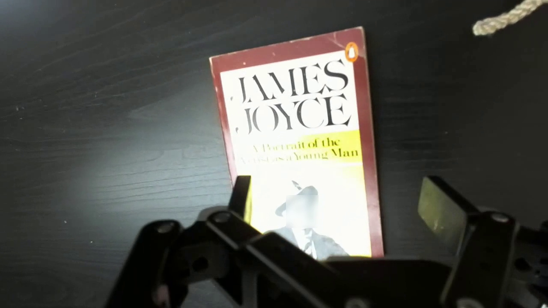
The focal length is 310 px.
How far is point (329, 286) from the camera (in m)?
0.074
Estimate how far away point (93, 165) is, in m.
0.289
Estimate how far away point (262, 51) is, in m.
0.219
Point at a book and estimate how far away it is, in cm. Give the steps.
Location: (292, 84)
Endpoints: (227, 158), (373, 141)
Span in pixels = sqrt((373 - 227)**2 + (158 - 141)**2) = 147 px
Real span ~ 10.9 cm
Distance from the camera = focal length * real span / span in pixels = 310 * 10.9 / 147 = 23.0 cm
